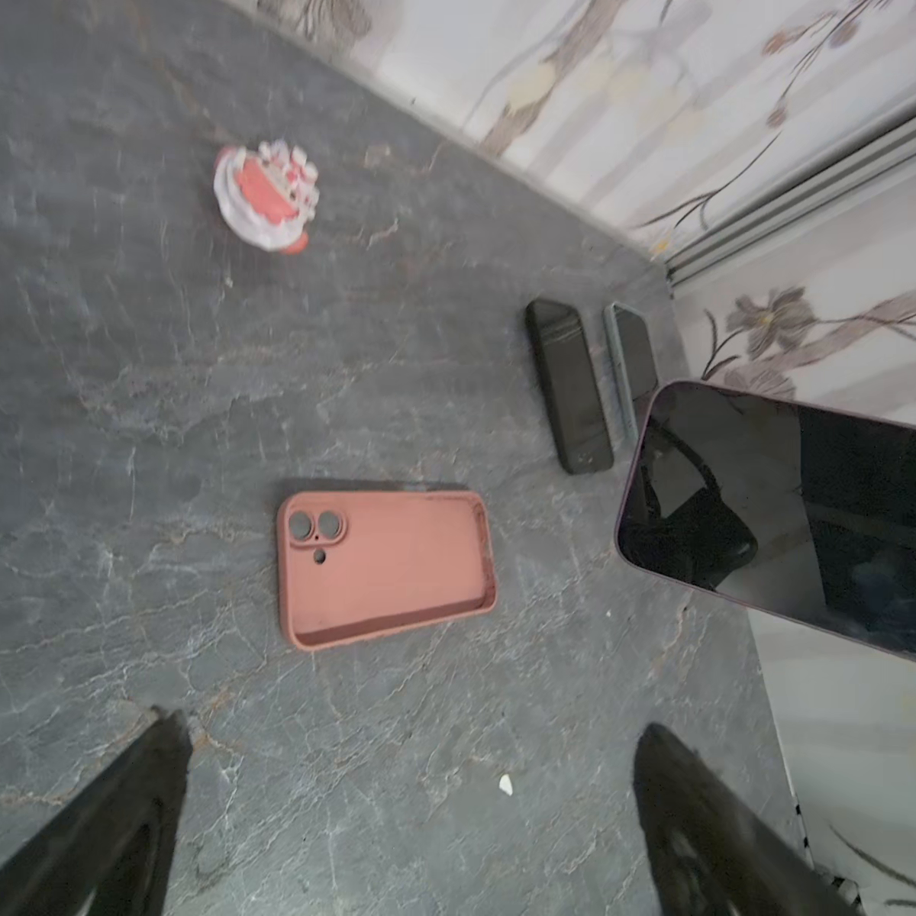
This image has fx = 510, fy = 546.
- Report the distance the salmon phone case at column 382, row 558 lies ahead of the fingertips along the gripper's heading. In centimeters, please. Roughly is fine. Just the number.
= 18
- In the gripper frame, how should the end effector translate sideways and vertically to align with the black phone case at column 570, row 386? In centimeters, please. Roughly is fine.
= right by 15 and down by 7
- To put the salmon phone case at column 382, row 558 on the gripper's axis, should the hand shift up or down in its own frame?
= down
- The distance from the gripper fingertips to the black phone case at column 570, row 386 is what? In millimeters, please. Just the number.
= 401
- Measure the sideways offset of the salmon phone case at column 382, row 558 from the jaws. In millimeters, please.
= left by 14
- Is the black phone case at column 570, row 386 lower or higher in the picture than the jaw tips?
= higher
